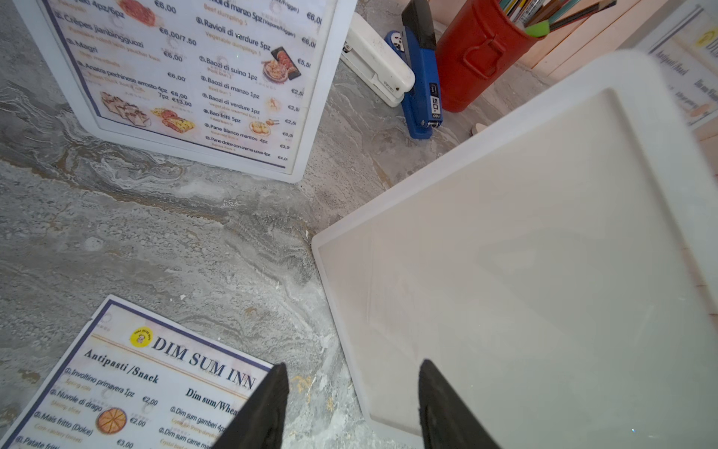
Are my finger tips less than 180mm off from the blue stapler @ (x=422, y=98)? no
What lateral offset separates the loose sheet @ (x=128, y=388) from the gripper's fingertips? I'd say 153mm left.
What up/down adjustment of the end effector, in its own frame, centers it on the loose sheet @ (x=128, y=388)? Approximately 80mm down.
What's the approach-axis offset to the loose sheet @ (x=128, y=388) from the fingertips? Close to 45mm.
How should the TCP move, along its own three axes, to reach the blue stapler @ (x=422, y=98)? It's 84mm right, 83mm up and 274mm forward in the gripper's frame.
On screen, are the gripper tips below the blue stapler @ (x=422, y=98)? Yes.
